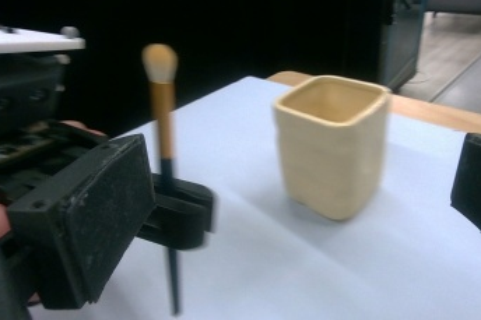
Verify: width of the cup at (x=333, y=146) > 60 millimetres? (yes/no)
yes
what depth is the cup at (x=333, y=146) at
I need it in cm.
approximately 23.5 centimetres
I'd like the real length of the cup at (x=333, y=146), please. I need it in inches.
approximately 5.3 inches
